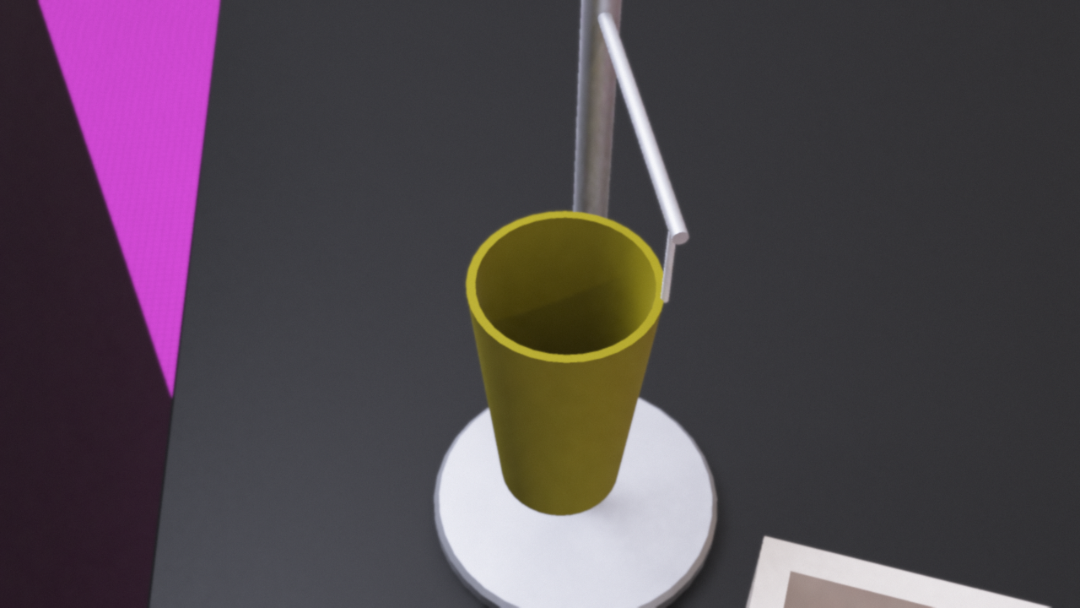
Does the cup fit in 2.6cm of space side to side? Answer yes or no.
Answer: no
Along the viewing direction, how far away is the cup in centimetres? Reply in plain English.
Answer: Close to 50.3cm.
